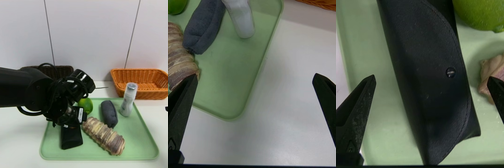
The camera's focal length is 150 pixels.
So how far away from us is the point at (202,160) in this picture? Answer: It's about 280 millimeters away.
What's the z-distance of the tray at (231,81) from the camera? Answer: That's 297 millimeters.
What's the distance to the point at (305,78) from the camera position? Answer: Roughly 287 millimeters from the viewpoint.
